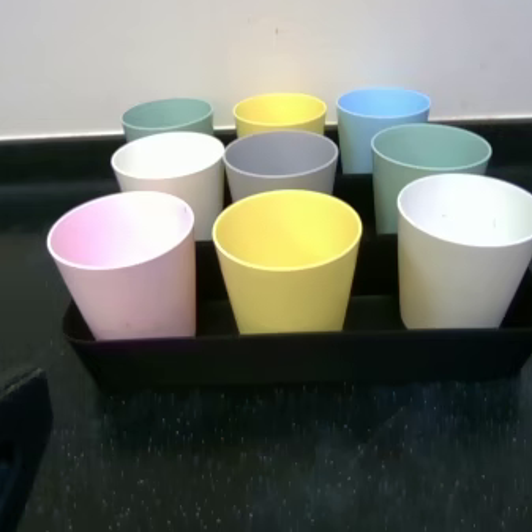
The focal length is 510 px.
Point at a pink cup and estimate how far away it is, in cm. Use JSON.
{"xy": [122, 239], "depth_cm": 29.0}
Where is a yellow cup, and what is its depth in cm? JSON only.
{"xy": [286, 234], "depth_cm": 29.2}
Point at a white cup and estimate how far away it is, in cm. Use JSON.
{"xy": [472, 221], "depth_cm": 28.8}
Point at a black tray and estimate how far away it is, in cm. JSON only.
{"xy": [374, 352], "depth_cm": 26.3}
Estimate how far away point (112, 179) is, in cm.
50.6
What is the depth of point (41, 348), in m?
0.321
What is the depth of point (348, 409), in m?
0.270
